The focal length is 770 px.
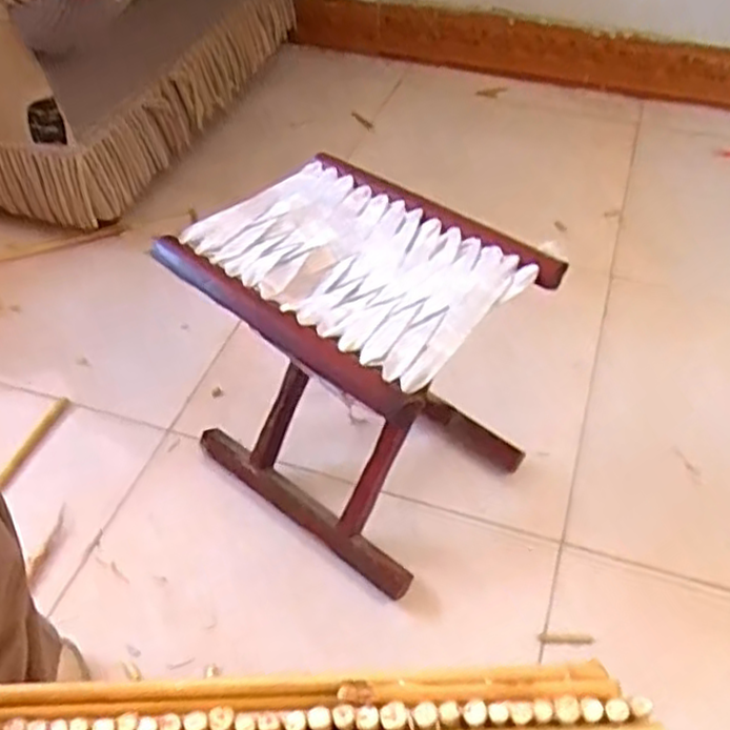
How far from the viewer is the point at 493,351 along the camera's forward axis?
1058 millimetres

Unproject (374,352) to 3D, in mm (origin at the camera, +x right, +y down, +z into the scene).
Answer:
(8, -10, 633)

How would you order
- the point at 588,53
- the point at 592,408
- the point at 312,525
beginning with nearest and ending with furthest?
the point at 312,525, the point at 592,408, the point at 588,53

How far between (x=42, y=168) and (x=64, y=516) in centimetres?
56.6

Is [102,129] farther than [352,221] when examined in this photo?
Yes

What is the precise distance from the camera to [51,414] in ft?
3.25

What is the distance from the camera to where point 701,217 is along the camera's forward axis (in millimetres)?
1216

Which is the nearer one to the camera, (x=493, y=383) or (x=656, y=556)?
(x=656, y=556)

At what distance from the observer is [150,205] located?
48.57 inches

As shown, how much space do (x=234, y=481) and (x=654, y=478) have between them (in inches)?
19.09

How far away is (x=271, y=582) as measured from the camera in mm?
829

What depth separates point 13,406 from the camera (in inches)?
40.22

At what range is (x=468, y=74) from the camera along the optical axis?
4.670ft

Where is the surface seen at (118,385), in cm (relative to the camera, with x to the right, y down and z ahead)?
(-34.5, 2.9, 107.3)

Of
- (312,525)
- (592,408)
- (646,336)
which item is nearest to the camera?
(312,525)

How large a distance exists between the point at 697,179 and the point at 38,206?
108.7cm

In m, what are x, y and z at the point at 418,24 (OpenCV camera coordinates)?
(0.095, -0.608, 1.371)

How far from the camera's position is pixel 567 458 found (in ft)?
2.97

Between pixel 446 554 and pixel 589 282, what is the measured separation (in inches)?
18.41

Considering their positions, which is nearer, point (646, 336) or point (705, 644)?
point (705, 644)

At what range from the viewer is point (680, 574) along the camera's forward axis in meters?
0.81

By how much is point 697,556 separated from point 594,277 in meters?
0.43

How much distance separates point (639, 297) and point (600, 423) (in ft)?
0.84
